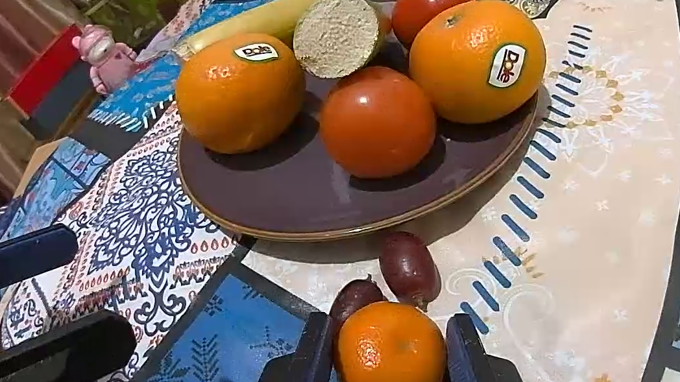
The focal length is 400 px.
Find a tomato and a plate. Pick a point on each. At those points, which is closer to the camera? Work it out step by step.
Tomato: pixel (377, 126), depth ≈ 14.8 cm
Plate: pixel (284, 193), depth ≈ 18.0 cm
Comparison: 14.8 < 18.0
Closer to the camera: tomato
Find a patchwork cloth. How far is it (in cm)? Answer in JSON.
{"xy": [658, 257], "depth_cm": 11.9}
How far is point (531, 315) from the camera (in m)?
0.128
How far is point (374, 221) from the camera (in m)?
0.145
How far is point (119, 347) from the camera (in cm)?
9.0
